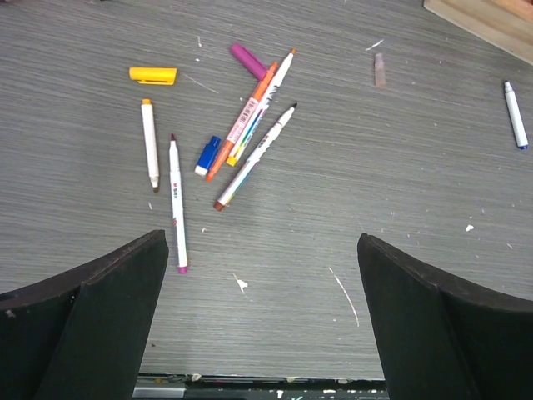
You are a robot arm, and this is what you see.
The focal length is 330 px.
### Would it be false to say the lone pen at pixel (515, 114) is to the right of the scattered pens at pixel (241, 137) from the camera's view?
no

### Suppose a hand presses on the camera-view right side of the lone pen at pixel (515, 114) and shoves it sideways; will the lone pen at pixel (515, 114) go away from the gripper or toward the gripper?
toward the gripper

